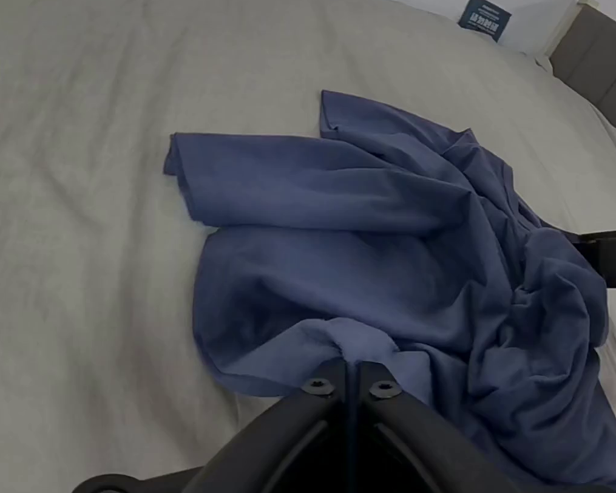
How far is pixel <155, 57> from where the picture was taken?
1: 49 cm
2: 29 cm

2

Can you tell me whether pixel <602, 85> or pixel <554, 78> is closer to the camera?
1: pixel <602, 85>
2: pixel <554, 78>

1

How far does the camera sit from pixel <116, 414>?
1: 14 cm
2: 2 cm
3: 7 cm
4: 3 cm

1

